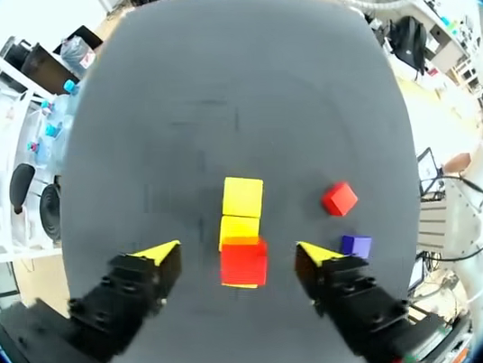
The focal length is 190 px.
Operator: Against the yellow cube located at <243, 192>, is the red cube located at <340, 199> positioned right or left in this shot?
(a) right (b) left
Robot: (a) right
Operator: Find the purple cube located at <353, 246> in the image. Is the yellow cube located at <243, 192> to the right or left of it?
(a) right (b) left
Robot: (b) left
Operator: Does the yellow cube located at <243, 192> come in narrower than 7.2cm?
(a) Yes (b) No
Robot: (a) Yes
